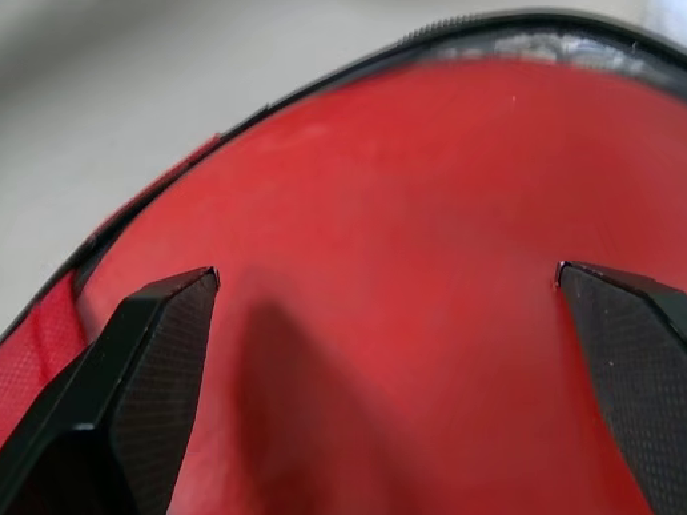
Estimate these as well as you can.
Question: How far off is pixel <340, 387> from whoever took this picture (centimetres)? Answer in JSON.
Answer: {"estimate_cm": 10.0}

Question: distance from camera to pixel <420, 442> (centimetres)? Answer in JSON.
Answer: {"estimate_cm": 9.3}

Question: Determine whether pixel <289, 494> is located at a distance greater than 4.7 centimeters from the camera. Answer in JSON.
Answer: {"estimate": true}

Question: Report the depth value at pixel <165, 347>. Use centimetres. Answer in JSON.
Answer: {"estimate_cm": 7.5}

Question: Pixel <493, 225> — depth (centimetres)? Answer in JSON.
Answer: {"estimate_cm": 11.0}

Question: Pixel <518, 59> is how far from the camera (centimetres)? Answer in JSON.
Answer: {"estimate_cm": 13.8}

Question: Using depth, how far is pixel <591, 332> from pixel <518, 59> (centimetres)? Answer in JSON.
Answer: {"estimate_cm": 8.1}

